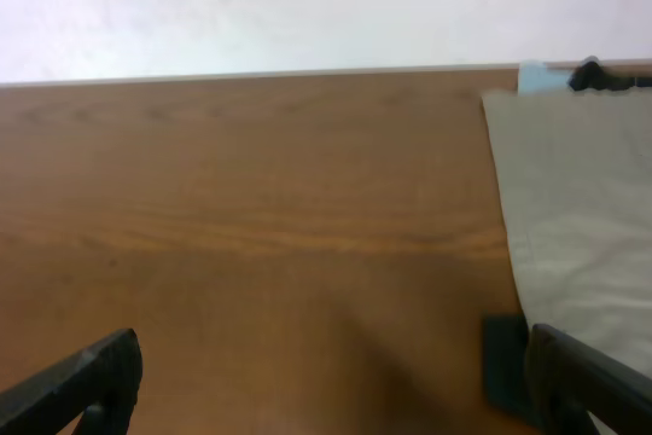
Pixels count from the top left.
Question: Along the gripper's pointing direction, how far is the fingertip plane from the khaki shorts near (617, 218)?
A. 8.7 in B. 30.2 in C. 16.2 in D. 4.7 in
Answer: A.

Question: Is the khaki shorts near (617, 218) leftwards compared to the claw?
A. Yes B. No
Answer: B.

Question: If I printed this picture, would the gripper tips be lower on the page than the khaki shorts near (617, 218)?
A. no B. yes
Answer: B.

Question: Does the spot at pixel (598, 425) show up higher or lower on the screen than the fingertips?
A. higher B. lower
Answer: B.

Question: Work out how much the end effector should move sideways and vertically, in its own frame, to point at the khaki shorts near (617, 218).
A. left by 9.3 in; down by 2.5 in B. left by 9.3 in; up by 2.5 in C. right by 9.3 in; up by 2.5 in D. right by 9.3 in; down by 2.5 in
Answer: D.

